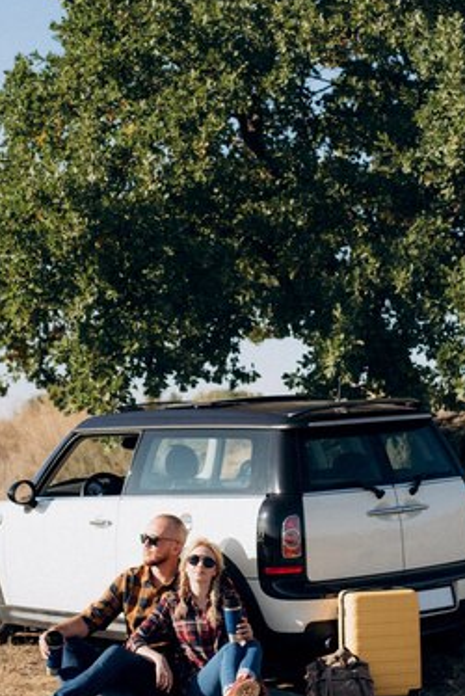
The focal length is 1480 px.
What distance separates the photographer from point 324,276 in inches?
648

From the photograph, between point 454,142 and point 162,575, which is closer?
point 162,575

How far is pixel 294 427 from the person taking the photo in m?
9.62

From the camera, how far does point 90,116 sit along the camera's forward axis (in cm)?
1693

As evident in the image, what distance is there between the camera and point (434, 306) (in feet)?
51.6

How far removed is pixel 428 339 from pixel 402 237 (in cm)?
120

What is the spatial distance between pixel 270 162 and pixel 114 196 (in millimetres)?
2367

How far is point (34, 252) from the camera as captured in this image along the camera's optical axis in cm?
1589

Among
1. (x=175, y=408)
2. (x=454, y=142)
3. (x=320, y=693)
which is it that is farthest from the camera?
(x=454, y=142)

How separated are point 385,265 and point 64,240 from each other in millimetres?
3477

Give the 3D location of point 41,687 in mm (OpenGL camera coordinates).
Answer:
(-1337, -2379, -10516)

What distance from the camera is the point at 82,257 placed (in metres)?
15.8

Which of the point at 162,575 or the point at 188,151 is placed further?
the point at 188,151

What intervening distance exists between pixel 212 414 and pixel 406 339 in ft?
20.9

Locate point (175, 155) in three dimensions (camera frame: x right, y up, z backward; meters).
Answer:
(-0.63, 2.12, -16.31)

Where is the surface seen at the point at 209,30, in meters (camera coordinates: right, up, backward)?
(-0.27, 3.64, -16.90)

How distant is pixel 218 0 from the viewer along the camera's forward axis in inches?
667

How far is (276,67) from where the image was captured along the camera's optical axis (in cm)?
1669

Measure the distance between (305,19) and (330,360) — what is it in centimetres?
398

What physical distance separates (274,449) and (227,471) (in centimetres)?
62

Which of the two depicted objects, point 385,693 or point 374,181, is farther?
point 374,181

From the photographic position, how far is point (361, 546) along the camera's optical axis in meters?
9.61

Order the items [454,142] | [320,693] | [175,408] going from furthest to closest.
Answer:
[454,142], [175,408], [320,693]
